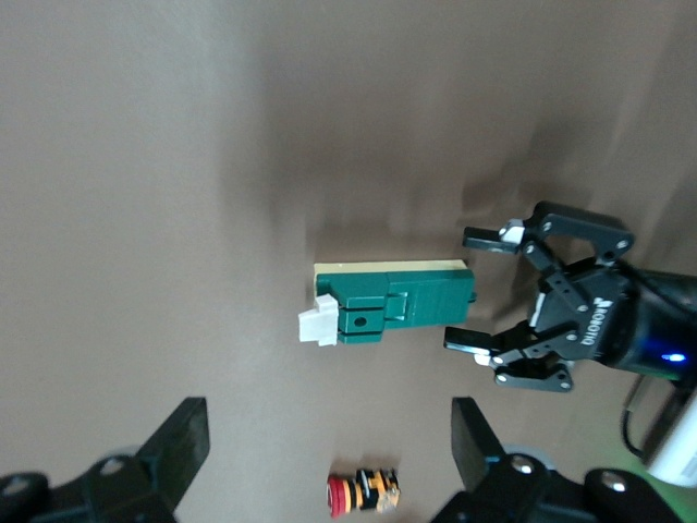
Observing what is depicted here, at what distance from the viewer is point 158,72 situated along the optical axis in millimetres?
243

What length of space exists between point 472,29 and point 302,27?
0.104 meters

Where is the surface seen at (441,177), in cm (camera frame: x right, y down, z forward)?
(6.4, -6.2, 30.1)

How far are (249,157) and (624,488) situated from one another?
252mm

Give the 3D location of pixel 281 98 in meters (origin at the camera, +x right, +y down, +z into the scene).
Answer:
(-0.043, -0.102, 0.260)

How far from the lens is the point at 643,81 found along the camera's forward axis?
28.9 cm

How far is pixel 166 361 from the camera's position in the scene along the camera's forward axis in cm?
34.5

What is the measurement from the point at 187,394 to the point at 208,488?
0.137m

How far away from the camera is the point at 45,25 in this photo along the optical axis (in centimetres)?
22.5

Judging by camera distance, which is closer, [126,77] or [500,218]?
[126,77]

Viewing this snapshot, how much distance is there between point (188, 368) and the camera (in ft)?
1.158

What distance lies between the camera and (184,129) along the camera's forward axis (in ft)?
0.855

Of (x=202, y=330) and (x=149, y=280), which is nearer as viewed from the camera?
(x=149, y=280)

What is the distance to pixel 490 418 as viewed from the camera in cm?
44.7

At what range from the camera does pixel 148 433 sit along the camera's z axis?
383 millimetres

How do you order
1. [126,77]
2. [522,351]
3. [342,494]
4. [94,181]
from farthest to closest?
[342,494] > [522,351] > [94,181] > [126,77]

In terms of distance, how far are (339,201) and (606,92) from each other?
0.200 meters

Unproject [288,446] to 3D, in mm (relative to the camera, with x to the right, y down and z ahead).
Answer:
(-63, 183, 420)

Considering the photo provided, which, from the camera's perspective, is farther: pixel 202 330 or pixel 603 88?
pixel 202 330

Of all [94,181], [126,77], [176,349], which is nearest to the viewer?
[126,77]

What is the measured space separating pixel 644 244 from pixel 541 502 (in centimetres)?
34.7

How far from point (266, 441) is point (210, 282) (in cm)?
18.9

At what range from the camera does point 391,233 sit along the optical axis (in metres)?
0.318
